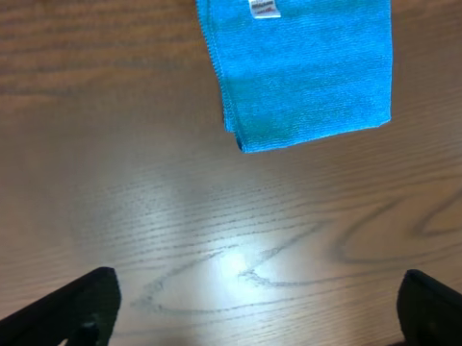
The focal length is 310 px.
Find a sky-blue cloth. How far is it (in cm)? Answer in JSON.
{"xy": [303, 62], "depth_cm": 26.2}
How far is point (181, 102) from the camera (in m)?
0.272
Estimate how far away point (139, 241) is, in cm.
30.4
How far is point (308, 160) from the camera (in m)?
0.305
